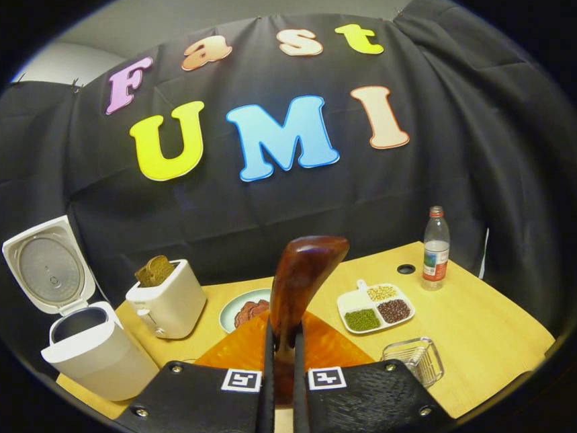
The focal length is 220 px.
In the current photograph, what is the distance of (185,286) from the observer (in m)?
0.47

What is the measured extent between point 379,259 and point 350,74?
775mm

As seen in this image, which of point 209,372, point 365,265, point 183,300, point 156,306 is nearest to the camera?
point 209,372

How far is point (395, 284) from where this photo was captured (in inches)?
18.65

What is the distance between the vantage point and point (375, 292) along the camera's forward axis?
45.5 cm

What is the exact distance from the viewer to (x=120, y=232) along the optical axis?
27.97 inches

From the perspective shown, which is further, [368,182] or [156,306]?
[368,182]

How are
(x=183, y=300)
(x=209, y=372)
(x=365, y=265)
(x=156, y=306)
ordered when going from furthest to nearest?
(x=365, y=265) → (x=183, y=300) → (x=156, y=306) → (x=209, y=372)

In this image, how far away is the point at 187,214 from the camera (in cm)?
71.3

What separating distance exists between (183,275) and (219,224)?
0.28 meters

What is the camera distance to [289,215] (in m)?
0.72

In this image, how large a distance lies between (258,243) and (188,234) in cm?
26.4

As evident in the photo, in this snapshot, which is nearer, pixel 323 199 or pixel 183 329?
pixel 183 329

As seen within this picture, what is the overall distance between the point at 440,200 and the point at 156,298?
949mm

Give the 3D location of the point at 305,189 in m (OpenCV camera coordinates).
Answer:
(0.058, -0.100, 0.710)

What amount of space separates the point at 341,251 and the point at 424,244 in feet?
1.43

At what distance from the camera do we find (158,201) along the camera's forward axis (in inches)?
27.51

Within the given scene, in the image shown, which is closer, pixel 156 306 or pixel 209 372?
pixel 209 372

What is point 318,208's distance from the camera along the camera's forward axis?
72.2cm

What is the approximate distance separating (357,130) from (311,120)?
0.552ft

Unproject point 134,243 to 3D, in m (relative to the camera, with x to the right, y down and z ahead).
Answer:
(-0.647, 0.127, 0.725)

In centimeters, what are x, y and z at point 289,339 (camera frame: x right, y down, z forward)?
(0.1, 7.8, 10.1)

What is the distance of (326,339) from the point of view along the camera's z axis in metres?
0.10
